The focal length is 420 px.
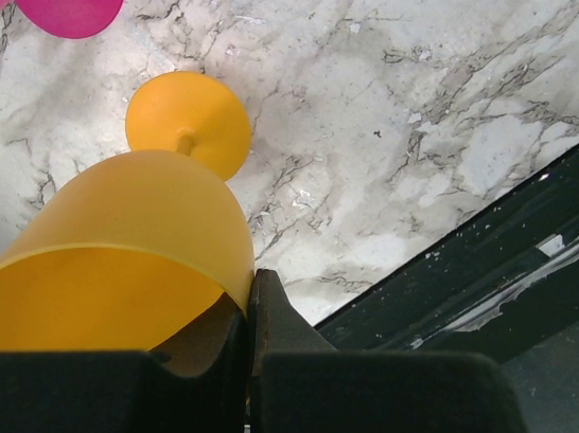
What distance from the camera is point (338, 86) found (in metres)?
0.27

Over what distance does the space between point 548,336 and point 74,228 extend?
1.177ft

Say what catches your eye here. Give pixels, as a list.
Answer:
- wine glass [134,233]

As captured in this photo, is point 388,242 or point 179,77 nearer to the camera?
point 179,77

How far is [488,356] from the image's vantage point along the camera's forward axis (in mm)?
340

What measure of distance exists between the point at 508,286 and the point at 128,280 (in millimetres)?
277

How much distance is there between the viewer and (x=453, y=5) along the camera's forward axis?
0.25 meters

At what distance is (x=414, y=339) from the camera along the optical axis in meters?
0.34

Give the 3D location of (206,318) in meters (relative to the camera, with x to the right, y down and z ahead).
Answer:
(-0.019, 0.024, 0.096)

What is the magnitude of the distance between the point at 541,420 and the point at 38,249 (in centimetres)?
42.6

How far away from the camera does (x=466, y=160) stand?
28.2cm

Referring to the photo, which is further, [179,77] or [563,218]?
[563,218]

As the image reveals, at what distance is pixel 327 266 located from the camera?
31.4cm

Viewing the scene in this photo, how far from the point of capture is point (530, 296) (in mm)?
318

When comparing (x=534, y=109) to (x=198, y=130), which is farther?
(x=534, y=109)

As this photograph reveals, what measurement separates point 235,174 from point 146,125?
0.231ft

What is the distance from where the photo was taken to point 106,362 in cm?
3.3

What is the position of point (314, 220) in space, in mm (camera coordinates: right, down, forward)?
(18, 3, 301)
